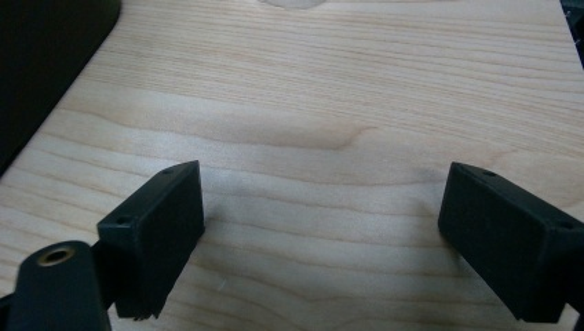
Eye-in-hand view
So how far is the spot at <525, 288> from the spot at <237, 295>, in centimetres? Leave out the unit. 7.3
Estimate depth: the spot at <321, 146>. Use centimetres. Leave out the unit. 11.5
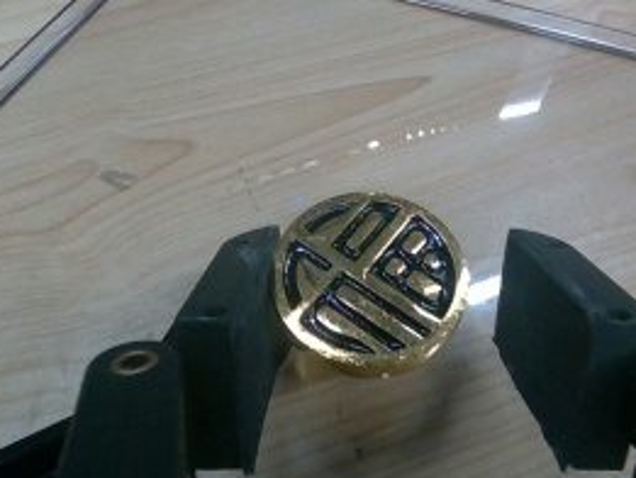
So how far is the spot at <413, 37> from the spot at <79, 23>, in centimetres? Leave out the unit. 10.7
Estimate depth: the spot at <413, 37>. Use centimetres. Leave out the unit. 16.8
